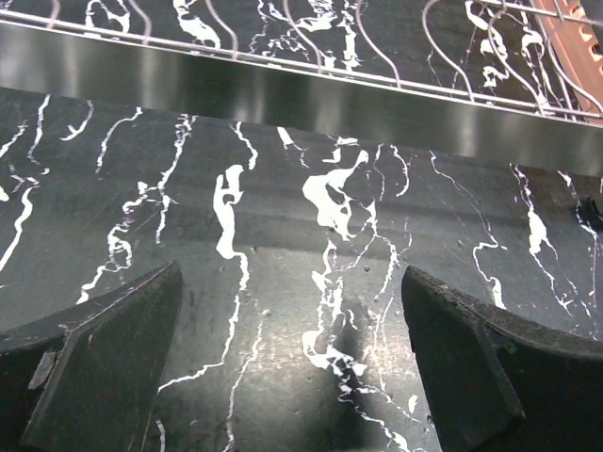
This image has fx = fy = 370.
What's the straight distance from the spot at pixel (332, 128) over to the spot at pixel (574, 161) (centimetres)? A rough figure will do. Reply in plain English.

Measured point to point, the spot at pixel (332, 128) and the spot at pixel (574, 161) are 11 cm apart.

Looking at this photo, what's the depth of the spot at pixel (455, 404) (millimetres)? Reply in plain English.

From where the picture was taken, the spot at pixel (455, 404) is about 99 mm away.

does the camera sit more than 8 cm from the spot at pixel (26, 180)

Yes.

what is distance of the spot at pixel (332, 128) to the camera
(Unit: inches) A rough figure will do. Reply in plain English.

The spot at pixel (332, 128) is at a depth of 6 in.

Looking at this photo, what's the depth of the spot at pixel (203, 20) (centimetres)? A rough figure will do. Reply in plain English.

From the viewpoint of this photo, the spot at pixel (203, 20) is 24 cm away.

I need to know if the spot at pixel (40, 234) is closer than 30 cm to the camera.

Yes.

